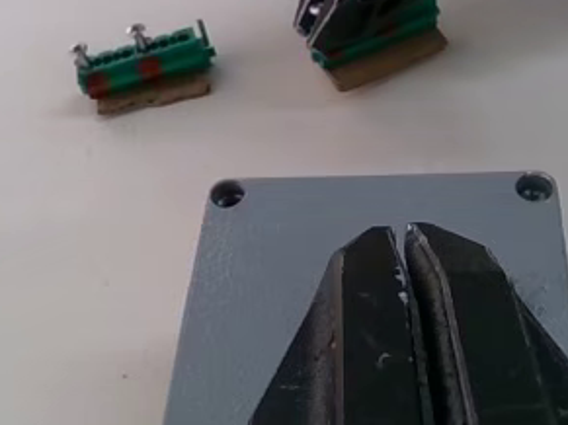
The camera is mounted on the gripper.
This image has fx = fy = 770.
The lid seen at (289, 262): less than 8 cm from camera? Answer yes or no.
no
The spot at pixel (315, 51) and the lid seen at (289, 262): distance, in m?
They're about 0.123 m apart.
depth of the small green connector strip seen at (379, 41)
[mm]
Roughly 260 mm.
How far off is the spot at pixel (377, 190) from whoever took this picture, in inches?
Somewhere near 6.4 in.
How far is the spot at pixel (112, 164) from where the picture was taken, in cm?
That's 26.0 cm.
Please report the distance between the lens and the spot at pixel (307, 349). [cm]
It's about 7.1 cm away.
